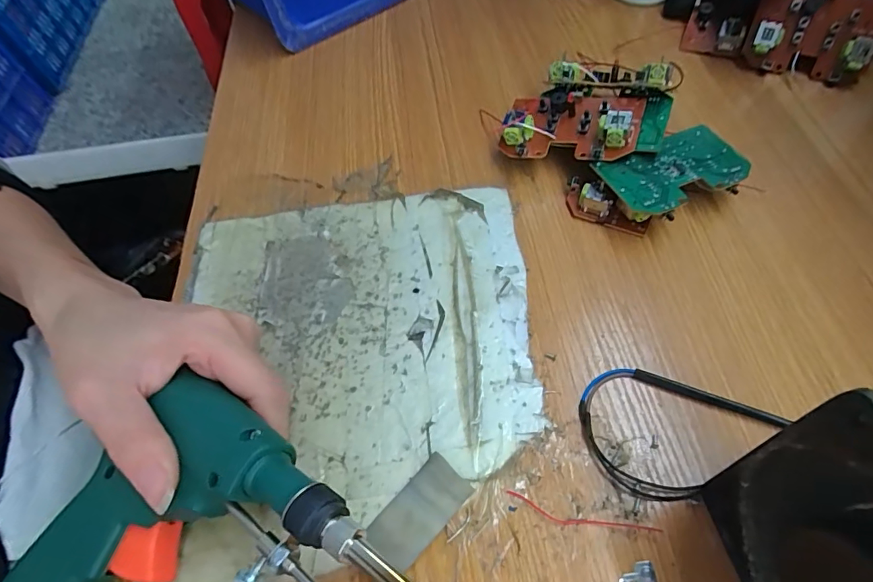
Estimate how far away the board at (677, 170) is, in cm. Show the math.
Endpoints: (615, 196), (734, 149)
Real size ~ 8.2 cm
Size in pixels = sqrt((734 - 615)**2 + (196 - 149)**2) = 128 px
Focal length ~ 460 px
Distance = focal length * real size / size in pixels = 460 * 8.2 / 128 = 29.5 cm
